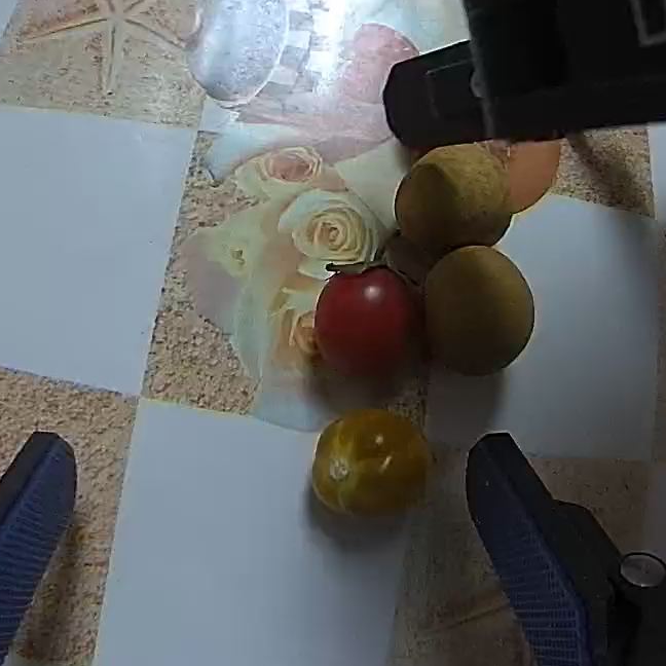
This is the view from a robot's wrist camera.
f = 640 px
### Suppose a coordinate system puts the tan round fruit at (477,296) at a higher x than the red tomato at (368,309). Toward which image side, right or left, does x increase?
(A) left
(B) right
(B) right

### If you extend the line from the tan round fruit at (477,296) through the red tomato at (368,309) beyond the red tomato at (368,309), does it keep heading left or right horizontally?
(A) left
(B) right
(A) left

